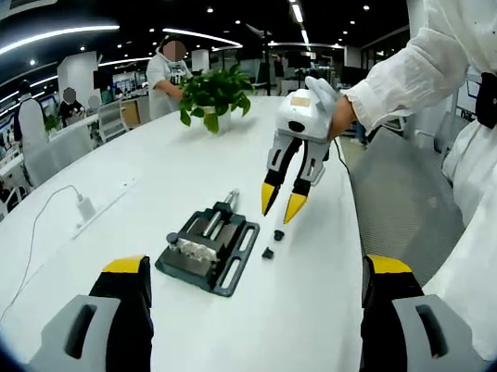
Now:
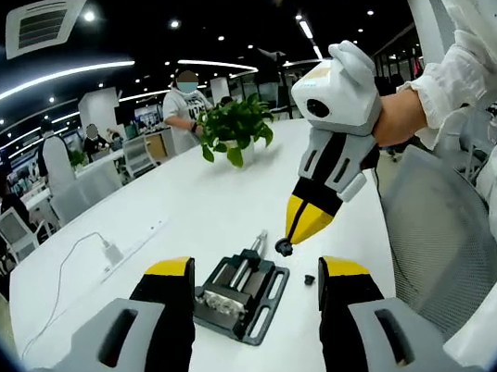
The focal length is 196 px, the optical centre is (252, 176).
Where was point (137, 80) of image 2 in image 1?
[119, 46]
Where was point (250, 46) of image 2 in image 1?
[238, 22]
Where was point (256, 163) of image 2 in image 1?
[231, 130]
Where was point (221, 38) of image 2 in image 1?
[210, 10]
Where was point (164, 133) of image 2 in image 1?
[140, 100]
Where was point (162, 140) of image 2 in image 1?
[137, 106]
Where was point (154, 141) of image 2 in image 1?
[129, 107]
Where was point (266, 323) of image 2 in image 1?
[237, 274]
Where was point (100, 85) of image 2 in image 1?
[82, 48]
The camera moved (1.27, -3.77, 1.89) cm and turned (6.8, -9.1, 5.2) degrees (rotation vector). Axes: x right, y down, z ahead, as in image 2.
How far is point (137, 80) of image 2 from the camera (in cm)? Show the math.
Same point in image 1: (119, 46)
Lens distortion: too large to triangulate
Estimated depth ≈ 490.9 cm
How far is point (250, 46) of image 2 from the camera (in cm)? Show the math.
Same point in image 1: (238, 22)
Lens distortion: too large to triangulate
Estimated depth ≈ 479.9 cm
